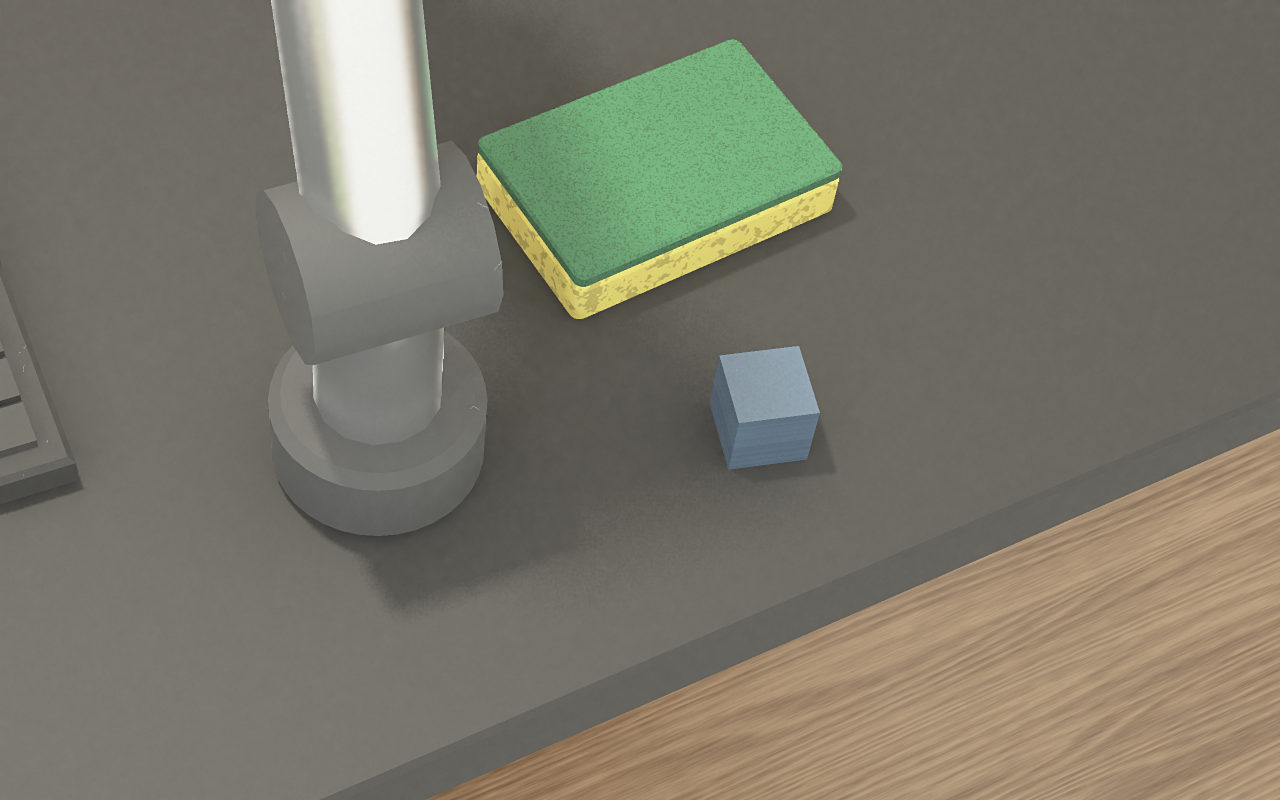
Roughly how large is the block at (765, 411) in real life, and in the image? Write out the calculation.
True size ≈ 3.8 cm
Edges: (757, 351), (772, 463)
Size in the image = sqrt((772 - 757)^2 + (463 - 351)^2) = 113 px
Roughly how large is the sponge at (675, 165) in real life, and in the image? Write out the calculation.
True size ≈ 11.5 cm
Edges: (513, 236), (798, 112)
Size in the image = sqrt((798 - 513)^2 + (236 - 112)^2) = 311 px
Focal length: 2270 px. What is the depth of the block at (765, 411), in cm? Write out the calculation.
Depth = focal length * true size / size in the image = 2270 * 3.8 / 113 = 76.3 cm
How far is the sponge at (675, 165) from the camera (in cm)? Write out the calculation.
Depth = focal length * true size / size in the image = 2270 * 11.5 / 311 = 83.9 cm
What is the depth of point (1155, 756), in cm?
179.3
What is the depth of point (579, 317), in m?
0.796
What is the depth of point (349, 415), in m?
0.709
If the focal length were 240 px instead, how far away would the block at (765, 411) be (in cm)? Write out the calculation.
Depth = focal length * true size / size in the image = 240 * 3.8 / 113 = 8.1 cm
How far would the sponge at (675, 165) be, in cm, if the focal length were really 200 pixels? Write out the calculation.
Depth = focal length * true size / size in the image = 200 * 11.5 / 311 = 7.4 cm
